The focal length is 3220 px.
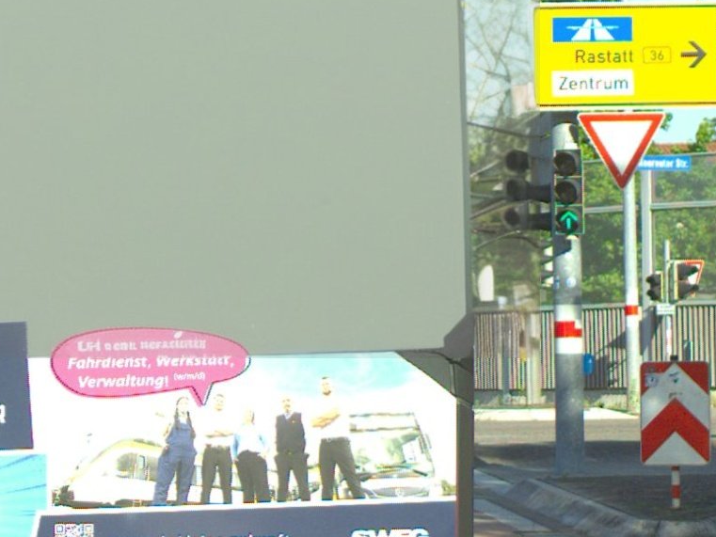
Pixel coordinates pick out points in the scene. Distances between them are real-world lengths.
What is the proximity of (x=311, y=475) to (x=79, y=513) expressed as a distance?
74 cm

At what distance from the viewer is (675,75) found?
30.9 meters

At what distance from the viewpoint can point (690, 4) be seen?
3092 cm

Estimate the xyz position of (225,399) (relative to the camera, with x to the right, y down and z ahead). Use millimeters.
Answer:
(-414, 407, 10087)

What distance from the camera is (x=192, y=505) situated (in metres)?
10.0

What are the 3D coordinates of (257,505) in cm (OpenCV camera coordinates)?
(-31, 73, 1003)

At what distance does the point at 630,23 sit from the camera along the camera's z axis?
30903 millimetres

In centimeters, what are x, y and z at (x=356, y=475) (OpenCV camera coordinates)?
(0, 64, 1011)

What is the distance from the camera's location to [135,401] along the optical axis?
34.4 feet

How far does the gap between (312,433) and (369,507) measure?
29 centimetres

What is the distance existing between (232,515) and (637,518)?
13986mm

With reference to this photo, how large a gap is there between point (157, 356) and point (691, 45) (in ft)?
68.8

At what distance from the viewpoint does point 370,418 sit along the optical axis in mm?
10103

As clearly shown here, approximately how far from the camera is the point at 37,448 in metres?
9.98

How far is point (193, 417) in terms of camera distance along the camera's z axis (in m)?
10.1

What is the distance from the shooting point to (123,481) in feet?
32.8

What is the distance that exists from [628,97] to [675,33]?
76 centimetres
